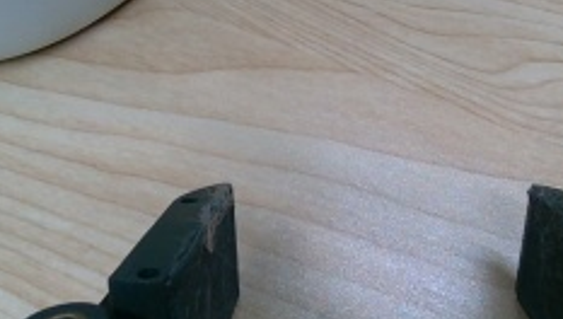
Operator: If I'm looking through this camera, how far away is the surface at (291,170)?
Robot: 12.2 centimeters
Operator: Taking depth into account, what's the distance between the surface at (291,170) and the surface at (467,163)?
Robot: 4.1 centimeters
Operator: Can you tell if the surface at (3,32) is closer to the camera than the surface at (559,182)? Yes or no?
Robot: No
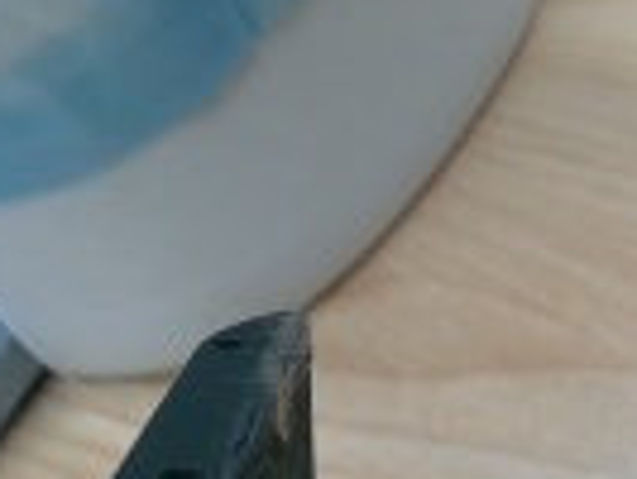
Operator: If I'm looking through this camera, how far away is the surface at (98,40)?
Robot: 13.9 centimeters
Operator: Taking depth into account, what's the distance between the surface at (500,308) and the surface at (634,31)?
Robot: 8.5 centimeters
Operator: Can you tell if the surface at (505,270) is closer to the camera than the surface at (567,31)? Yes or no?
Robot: Yes
